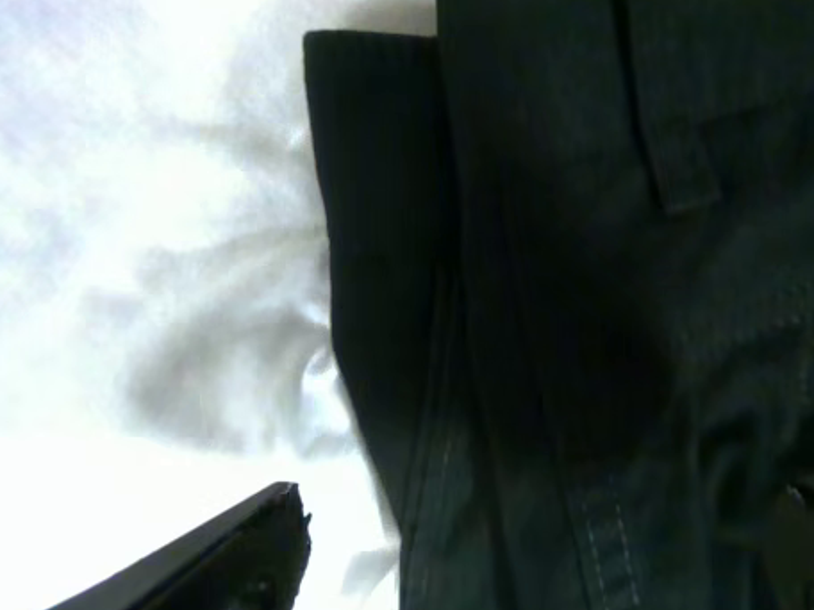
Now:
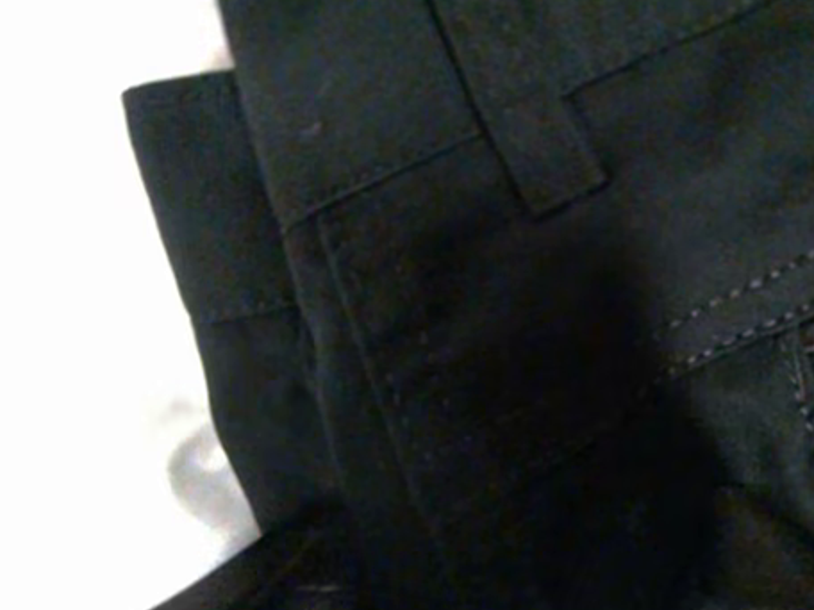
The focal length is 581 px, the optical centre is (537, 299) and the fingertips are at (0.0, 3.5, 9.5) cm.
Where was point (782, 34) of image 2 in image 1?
out of view
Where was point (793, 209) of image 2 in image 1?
out of view
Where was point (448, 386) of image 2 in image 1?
[589, 335]
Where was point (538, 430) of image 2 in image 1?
[642, 376]
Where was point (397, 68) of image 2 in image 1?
[586, 81]
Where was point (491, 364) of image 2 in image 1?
[622, 328]
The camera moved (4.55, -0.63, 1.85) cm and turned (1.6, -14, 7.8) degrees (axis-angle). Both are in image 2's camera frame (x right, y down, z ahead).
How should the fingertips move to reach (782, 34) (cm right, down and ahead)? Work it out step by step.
Match in image 1: out of view, so can't triangulate
Depth: about 8.6 cm
Right of the camera = (x - centre x) * depth / focal length = (782 - 537) * 8.6 / 581 = 3.6 cm
Down from the camera = (y - centre y) * depth / focal length = (34 - 299) * 8.6 / 581 = -3.9 cm
Offset = (right, down, depth) - fingertips = (3.6, -3.9, 8.6) - (0.0, 3.5, 9.5) = (3.6, -7.4, -0.9) cm
Between the fingers? no
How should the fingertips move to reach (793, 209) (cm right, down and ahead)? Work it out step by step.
Match in image 1: out of view, so can't triangulate
Depth: about 8.6 cm
Right of the camera = (x - centre x) * depth / focal length = (793 - 537) * 8.6 / 581 = 3.8 cm
Down from the camera = (y - centre y) * depth / focal length = (209 - 299) * 8.6 / 581 = -1.3 cm
Offset = (right, down, depth) - fingertips = (3.8, -1.3, 8.6) - (0.0, 3.5, 9.5) = (3.8, -4.8, -0.9) cm
Between the fingers? no
